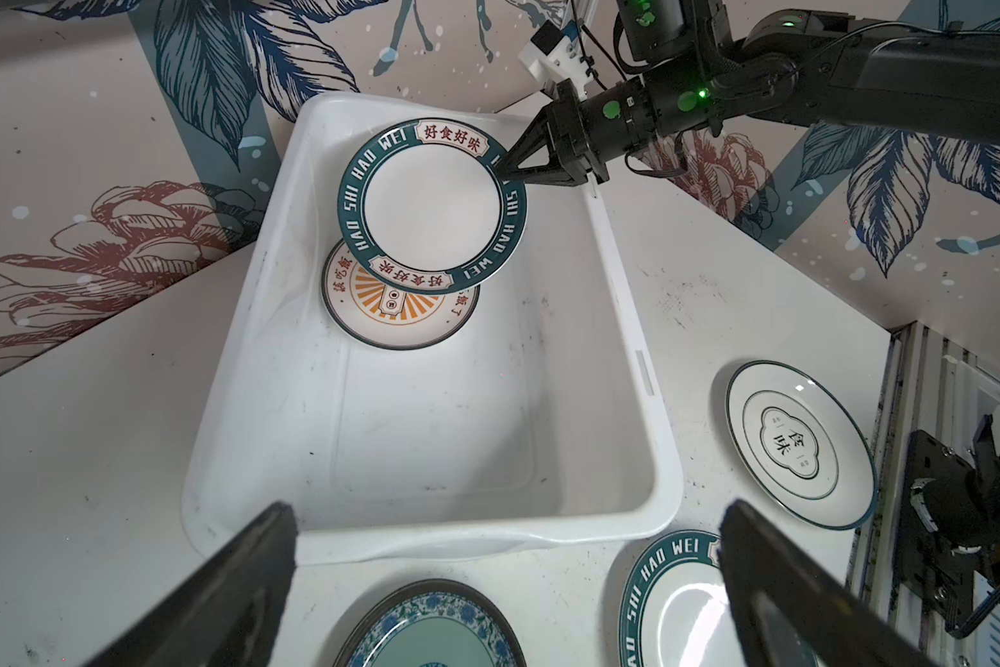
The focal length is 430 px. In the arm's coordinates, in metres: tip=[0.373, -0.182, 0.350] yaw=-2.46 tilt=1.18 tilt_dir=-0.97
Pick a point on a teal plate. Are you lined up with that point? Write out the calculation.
Teal plate: at (434, 625)
Spot straight below the gripper: (428, 630)
Offset right in the image ~ 0.005 m
Offset up in the image ~ 0.003 m
Image right, in the arm's axes = (cos(yaw), sin(yaw)) = (cos(-2.46), sin(-2.46)) = (-0.777, -0.630)
Image up, in the arm's axes = (-sin(yaw), cos(yaw)) = (0.630, -0.777)
Move = offset right * image right + offset up * image up = 0.005 * (-0.777, -0.630) + 0.003 * (0.630, -0.777) = (-0.002, -0.005) m
Goal = tip + move = (0.373, -0.182) + (-0.002, -0.005) = (0.371, -0.187) m
Length of the move = sqrt((-0.002)**2 + (-0.005)**2) = 0.005 m
Lined up (within 0.02 m)? 0.005 < 0.02, so yes
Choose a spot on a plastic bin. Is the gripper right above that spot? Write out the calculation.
Plastic bin: at (485, 444)
Spot straight below the gripper: (428, 630)
Offset right in the image ~ 0.043 m
Offset up in the image ~ 0.139 m
Image right, in the arm's axes = (cos(yaw), sin(yaw)) = (cos(-2.46), sin(-2.46)) = (-0.777, -0.630)
Image up, in the arm's axes = (-sin(yaw), cos(yaw)) = (0.630, -0.777)
Move = offset right * image right + offset up * image up = 0.043 * (-0.777, -0.630) + 0.139 * (0.630, -0.777) = (0.054, -0.135) m
Goal = tip + move = (0.373, -0.182) + (0.054, -0.135) = (0.427, -0.317) m
Length of the move = sqrt(0.054**2 + (-0.135)**2) = 0.145 m
Lined up (within 0.02 m)? 0.145 >= 0.02, so no
